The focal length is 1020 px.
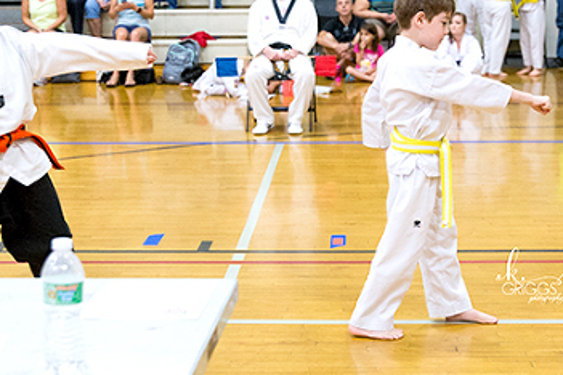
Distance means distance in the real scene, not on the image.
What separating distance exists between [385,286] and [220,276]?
1215mm

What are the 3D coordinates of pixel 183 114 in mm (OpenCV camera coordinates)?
(-1017, -763, 10610)

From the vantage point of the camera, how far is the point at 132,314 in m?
2.62

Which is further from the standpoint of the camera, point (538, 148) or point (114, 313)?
point (538, 148)

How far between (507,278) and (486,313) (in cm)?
54

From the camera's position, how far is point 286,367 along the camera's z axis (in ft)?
14.0

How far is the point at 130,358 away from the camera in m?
2.34

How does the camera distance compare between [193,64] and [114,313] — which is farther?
[193,64]

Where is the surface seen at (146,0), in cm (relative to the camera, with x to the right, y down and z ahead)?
(-176, -245, 1325)

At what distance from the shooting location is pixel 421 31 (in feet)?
14.0

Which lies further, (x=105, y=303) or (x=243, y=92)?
(x=243, y=92)

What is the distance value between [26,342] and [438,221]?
2324 mm

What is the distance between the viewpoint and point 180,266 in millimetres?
5559

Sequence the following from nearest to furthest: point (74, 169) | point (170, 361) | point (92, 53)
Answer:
point (170, 361)
point (92, 53)
point (74, 169)

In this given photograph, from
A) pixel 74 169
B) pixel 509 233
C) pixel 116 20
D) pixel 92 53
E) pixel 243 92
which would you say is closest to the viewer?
pixel 92 53

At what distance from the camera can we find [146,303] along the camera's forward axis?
271 cm

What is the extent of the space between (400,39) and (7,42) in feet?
5.39

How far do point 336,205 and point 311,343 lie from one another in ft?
7.78

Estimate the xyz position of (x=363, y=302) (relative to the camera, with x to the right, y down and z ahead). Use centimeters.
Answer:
(36, 50, 453)

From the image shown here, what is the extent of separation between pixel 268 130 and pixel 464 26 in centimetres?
388

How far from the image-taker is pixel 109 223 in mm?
6469

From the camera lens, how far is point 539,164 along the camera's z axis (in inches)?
311

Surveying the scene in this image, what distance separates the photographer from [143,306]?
106 inches
